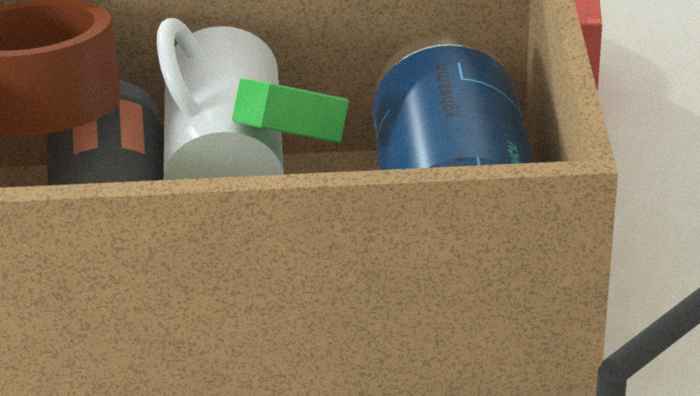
Is the block at (290, 110) more than 2 m from where the picture was taken? No
From where this photo was taken, how far away is the mug at (212, 102)? Reply in plain English. The estimated depth of the mug at (212, 102) from the camera is 1.24 m.
Range to the point at (286, 68)? Reply in plain English. Looking through the camera, the point at (286, 68) is about 1.35 m away.
What's the camera's distance to the point at (595, 370)? Reply in plain English. From the lens, the point at (595, 370) is about 1.18 m away.
What's the depth to the point at (399, 67)? Reply in plain English. The picture puts the point at (399, 67) at a depth of 1.27 m.
Find the distance between the point at (184, 23) and the camera. Reply in plain English. The distance between the lens and the point at (184, 23) is 1.32 m.
What depth does the camera see the point at (145, 256) at? Reply in plain English. Seen from the camera, the point at (145, 256) lies at a depth of 1.12 m.
